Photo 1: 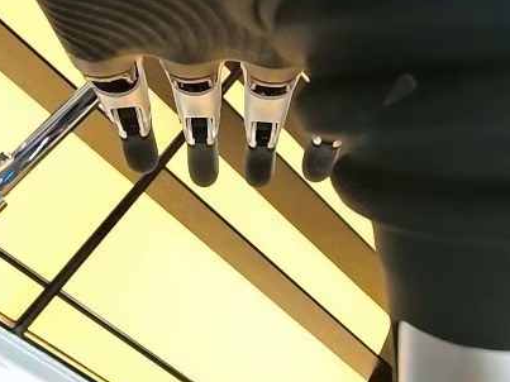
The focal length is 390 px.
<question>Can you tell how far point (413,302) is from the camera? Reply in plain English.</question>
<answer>From the lens, point (413,302) is about 7.1 cm away.</answer>
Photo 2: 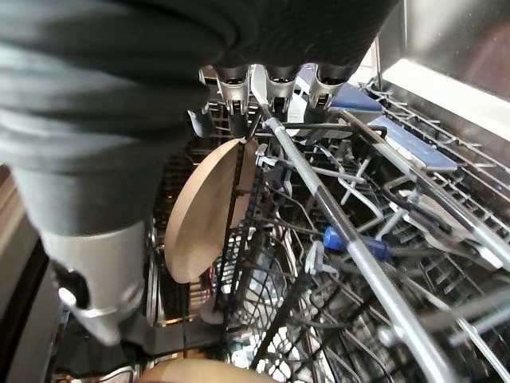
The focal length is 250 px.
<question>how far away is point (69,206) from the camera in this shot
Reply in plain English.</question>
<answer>Along the camera's viewing axis, point (69,206) is 6.3 cm out.</answer>
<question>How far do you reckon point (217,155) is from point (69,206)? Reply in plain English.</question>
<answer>The segment joining point (217,155) and point (69,206) has a length of 20.5 cm.</answer>
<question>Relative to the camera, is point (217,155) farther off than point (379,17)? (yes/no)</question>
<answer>Yes</answer>
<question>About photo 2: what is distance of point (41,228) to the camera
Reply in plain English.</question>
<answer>In camera coordinates, point (41,228) has a depth of 6.9 cm.</answer>
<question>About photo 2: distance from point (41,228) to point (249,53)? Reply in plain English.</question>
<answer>The direct distance between point (41,228) and point (249,53) works out to 7.5 cm.</answer>
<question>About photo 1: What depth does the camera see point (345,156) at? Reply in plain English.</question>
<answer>Seen from the camera, point (345,156) lies at a depth of 6.9 cm.</answer>
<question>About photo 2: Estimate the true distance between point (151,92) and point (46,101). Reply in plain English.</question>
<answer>As the crow flies, point (151,92) to point (46,101) is 1.9 cm.</answer>
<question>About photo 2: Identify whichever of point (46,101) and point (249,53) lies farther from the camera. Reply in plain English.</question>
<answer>Given point (46,101) and point (249,53), the farther one from the lens is point (249,53).</answer>
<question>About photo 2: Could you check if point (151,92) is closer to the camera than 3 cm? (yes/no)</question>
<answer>No</answer>
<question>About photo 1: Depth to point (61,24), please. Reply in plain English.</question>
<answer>Looking through the camera, point (61,24) is about 8.2 cm away.</answer>
